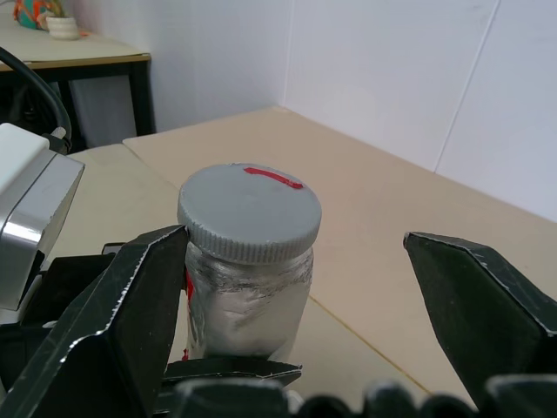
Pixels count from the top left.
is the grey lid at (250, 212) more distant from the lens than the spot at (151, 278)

Yes.

